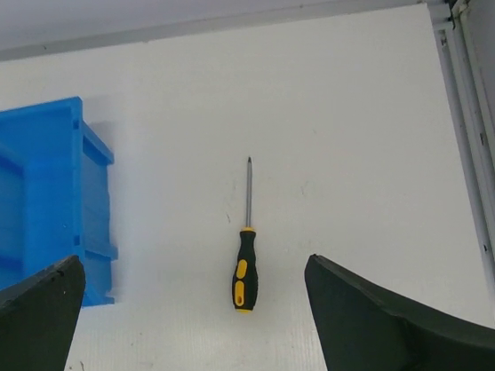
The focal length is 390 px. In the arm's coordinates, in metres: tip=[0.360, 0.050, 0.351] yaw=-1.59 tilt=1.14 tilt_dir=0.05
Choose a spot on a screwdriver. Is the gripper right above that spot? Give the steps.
Screwdriver: pixel (246, 277)
Going straight down, the gripper lands at: (238, 297)
Gap right in the picture ≈ 0.011 m
Gap up in the picture ≈ 0.023 m
Picture right, in the arm's axes = (cos(yaw), sin(yaw)) = (cos(-1.59), sin(-1.59)) = (-0.019, -1.000)
Picture up, in the arm's axes = (-sin(yaw), cos(yaw)) = (1.000, -0.019)
Move = gap right × picture right + gap up × picture up = 0.011 × (-0.019, -1.000) + 0.023 × (1.000, -0.019) = (0.023, -0.011) m
Goal = tip + move = (0.360, 0.050) + (0.023, -0.011) = (0.383, 0.039) m
Distance to move = √(0.023² + (-0.011)²) = 0.025 m
Lined up (within 0.02 m)? 0.025 ≥ 0.02, so no
